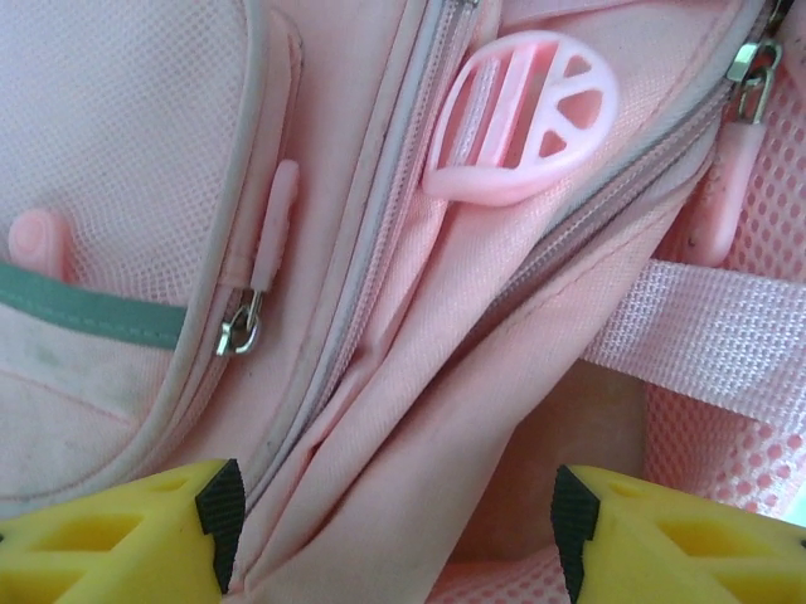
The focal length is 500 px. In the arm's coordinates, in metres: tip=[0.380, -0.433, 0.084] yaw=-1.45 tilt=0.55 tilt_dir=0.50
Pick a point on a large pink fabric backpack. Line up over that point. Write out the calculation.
Large pink fabric backpack: at (407, 257)
Going straight down, the gripper lands at: (412, 468)
Error right in the image ~ -0.001 m
Error up in the image ~ 0.045 m
Image right, in the arm's axes = (cos(yaw), sin(yaw)) = (cos(-1.45), sin(-1.45)) = (0.121, -0.993)
Image up, in the arm's axes = (-sin(yaw), cos(yaw)) = (0.993, 0.121)
Move = error right * image right + error up * image up = -0.001 * (0.121, -0.993) + 0.045 * (0.993, 0.121) = (0.045, 0.006) m
Goal = tip + move = (0.380, -0.433) + (0.045, 0.006) = (0.425, -0.427) m
Length of the move = sqrt(0.045**2 + 0.006**2) = 0.045 m
Lined up already (within 0.02 m)? 0.045 >= 0.02, so no
